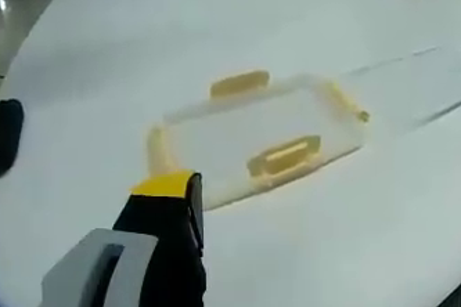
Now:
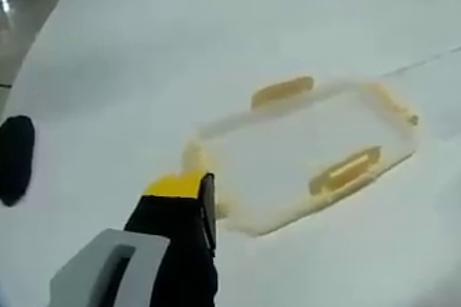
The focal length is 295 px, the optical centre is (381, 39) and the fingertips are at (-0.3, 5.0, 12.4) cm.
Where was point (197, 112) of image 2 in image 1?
[164, 101]
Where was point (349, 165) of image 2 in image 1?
[287, 150]
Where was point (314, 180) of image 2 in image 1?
[252, 162]
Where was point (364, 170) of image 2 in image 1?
[304, 158]
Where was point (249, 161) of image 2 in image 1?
[203, 145]
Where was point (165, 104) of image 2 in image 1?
[138, 93]
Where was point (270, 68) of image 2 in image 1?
[235, 64]
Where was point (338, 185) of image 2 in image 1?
[277, 170]
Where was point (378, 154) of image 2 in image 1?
[318, 143]
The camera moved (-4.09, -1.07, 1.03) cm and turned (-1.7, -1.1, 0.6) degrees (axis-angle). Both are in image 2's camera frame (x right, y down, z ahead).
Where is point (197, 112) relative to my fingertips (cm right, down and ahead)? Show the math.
Same point in image 1: (164, 101)
Lens distortion: too large to triangulate
Depth by eye ~ 23.1 cm
Right of the camera ~ -17.3 cm
Down from the camera ~ 6.9 cm
Offset = (right, down, depth) - fingertips = (-17.3, 6.9, 23.1) - (-0.3, 5.0, 12.4) = (-17.0, 1.9, 10.7) cm
Would the fingertips close on that exact spot? no
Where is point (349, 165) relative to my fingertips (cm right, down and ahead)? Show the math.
Same point in image 1: (287, 150)
Lens distortion: too large to triangulate
Depth by eye ~ 18.5 cm
Right of the camera ~ -2.2 cm
Down from the camera ~ 8.5 cm
Offset = (right, down, depth) - fingertips = (-2.2, 8.5, 18.5) - (-0.3, 5.0, 12.4) = (-1.9, 3.5, 6.1) cm
Would the fingertips close on that exact spot? no
